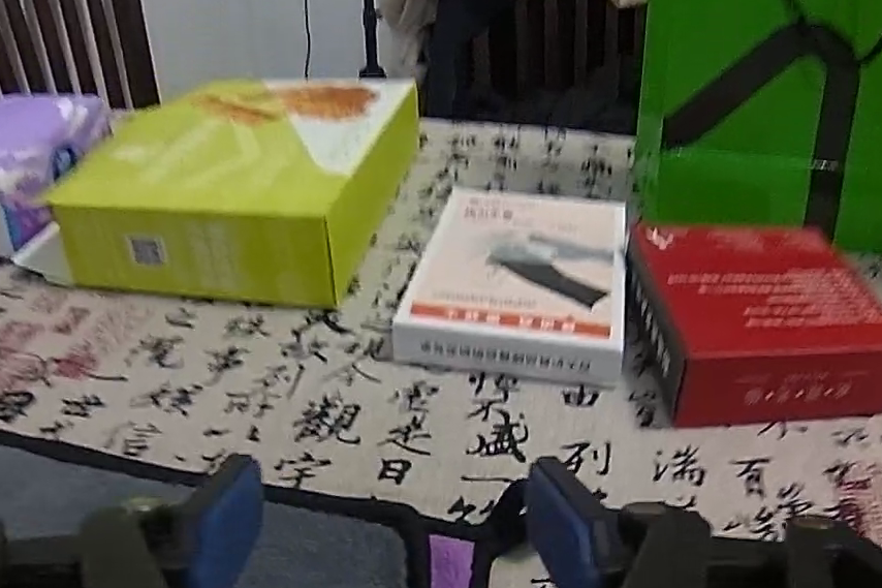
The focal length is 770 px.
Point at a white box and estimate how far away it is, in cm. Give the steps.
Position in the image: (513, 285)
Edge pixels: (414, 272), (624, 296)
Span in the image = sqrt((624 - 414)^2 + (296 - 272)^2) = 211 px
Physical span ≈ 9.7 cm
Distance = focal length * physical span / span in the image = 770 * 9.7 / 211 = 35.4 cm
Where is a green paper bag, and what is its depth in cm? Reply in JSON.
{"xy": [795, 0], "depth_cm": 34.4}
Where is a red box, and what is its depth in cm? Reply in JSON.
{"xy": [765, 321], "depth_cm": 29.1}
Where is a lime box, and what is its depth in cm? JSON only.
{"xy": [240, 187], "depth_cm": 37.3}
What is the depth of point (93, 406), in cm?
31.5
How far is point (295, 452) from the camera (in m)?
0.291
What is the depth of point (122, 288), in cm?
39.4
